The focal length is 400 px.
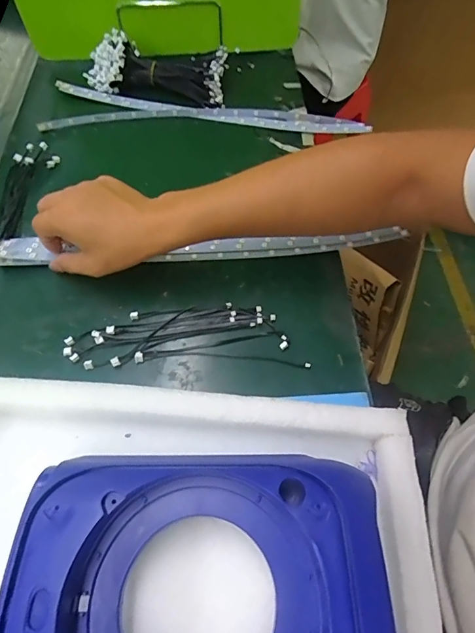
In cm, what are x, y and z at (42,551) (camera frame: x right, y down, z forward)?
(-11.2, 13.5, 23.1)

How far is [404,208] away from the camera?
0.332m

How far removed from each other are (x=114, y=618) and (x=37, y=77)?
0.705 metres

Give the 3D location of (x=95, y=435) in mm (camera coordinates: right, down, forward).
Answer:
(-114, 95, 321)

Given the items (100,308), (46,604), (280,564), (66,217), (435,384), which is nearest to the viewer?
(46,604)

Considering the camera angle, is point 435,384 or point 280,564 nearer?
point 280,564

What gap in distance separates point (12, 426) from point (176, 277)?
0.201 m

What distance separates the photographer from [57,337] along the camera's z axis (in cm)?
38.6

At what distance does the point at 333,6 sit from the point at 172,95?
1.568 feet

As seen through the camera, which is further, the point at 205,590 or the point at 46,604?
the point at 205,590

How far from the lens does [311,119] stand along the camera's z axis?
0.548 meters

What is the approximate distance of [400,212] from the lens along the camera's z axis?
0.335m

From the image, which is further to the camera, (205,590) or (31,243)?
(31,243)

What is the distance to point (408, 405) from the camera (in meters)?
0.529

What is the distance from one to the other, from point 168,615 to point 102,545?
0.063 meters

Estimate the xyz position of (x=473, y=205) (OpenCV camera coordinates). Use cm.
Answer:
(16.4, -7.7, 28.0)

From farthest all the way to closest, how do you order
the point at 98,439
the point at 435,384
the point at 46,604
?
1. the point at 435,384
2. the point at 98,439
3. the point at 46,604

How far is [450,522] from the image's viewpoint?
0.363 meters

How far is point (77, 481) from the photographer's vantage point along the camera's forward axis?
0.858ft

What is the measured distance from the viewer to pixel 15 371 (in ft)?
1.194

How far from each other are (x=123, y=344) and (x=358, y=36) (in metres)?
0.891

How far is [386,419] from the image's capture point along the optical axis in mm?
303

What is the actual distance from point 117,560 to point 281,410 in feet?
0.483
